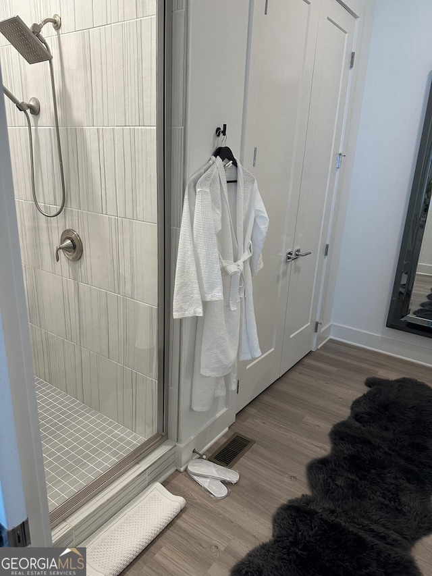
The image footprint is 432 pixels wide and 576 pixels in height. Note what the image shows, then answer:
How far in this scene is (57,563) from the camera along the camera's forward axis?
3.45ft

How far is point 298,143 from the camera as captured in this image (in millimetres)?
2371

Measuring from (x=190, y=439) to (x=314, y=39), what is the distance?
224cm

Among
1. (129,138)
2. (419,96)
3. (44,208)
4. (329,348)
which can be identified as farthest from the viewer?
(329,348)

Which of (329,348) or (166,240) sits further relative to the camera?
(329,348)

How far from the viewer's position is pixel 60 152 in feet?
6.36

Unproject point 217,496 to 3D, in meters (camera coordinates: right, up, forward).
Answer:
(0.00, -0.93, 1.84)

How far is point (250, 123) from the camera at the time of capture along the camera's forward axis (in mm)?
1902

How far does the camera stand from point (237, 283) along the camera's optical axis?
5.90 ft

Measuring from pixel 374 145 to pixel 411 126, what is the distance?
27 cm

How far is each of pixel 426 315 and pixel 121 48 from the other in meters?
2.76

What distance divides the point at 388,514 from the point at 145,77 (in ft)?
6.64

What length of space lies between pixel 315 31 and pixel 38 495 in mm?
2503

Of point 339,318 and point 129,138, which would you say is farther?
point 339,318

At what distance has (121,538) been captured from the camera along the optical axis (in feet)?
5.19

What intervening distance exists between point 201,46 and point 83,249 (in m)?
1.06

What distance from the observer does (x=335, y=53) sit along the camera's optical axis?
2553mm

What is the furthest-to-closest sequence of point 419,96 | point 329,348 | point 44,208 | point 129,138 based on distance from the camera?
point 329,348 > point 419,96 > point 44,208 > point 129,138

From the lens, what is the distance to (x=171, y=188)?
5.48ft

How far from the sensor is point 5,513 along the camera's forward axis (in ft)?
2.49

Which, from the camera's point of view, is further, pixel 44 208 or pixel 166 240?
pixel 44 208

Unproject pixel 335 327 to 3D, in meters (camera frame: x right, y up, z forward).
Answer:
(1.04, -0.34, 3.60)

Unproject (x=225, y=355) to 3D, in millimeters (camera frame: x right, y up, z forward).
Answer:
(43, -297, 1807)
